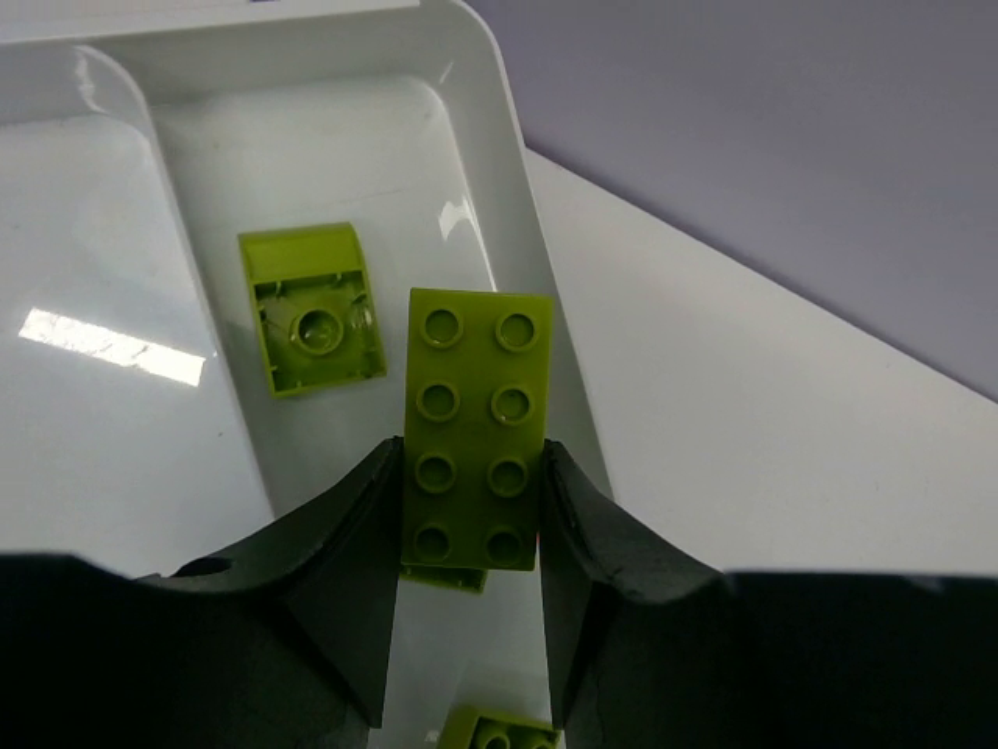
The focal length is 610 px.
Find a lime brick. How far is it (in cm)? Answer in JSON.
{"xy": [476, 359], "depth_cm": 13.5}
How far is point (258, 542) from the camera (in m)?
0.084
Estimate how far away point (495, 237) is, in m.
0.199
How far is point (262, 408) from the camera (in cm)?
17.9
